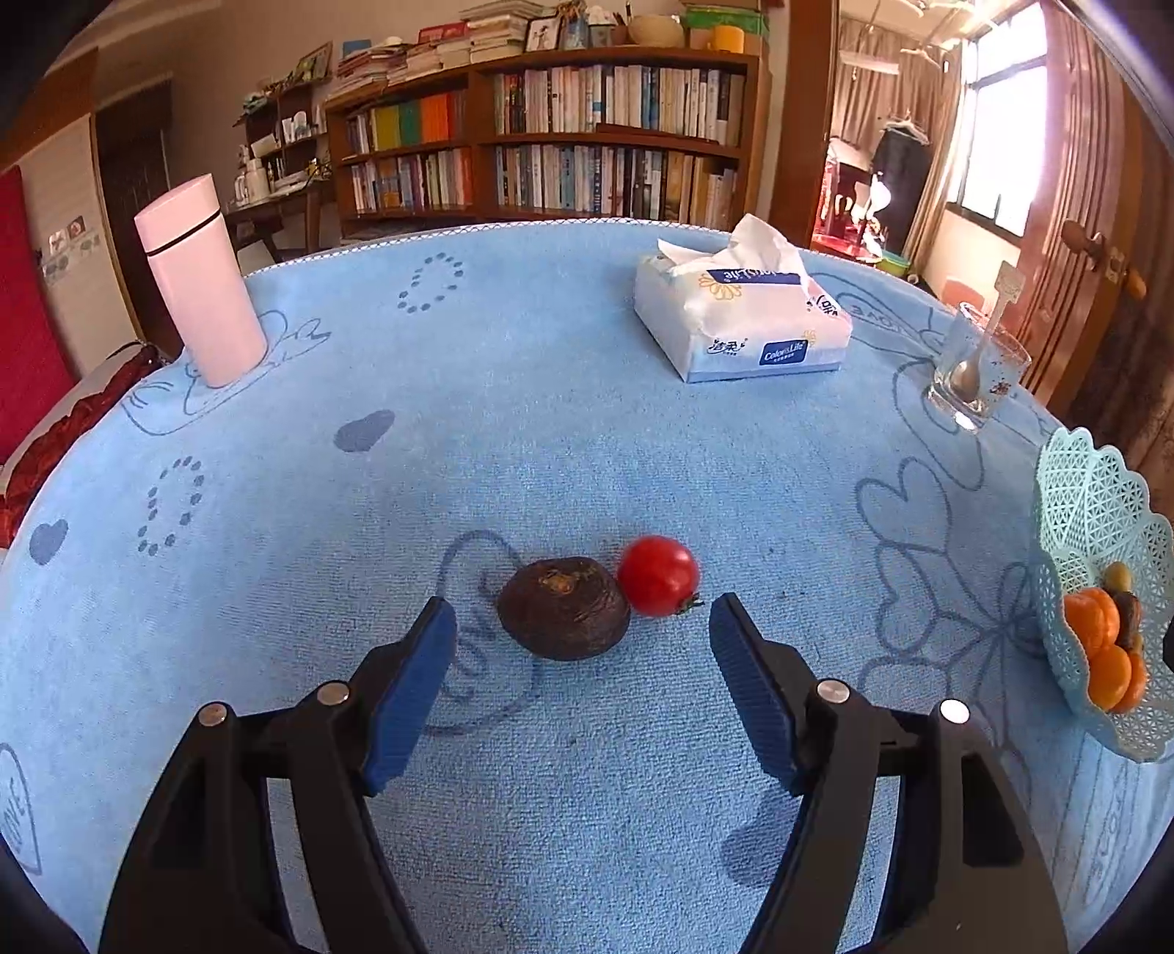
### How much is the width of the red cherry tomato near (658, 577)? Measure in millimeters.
It measures about 29 mm.

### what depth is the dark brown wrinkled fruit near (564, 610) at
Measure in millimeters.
It's about 136 mm away.

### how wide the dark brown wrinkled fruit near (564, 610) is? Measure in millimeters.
Around 38 mm across.

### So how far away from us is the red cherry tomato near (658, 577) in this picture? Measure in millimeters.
The camera is 148 mm from the red cherry tomato near (658, 577).

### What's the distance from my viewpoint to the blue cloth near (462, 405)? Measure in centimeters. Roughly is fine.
23 cm.

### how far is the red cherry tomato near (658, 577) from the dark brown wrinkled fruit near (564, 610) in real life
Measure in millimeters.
34 mm

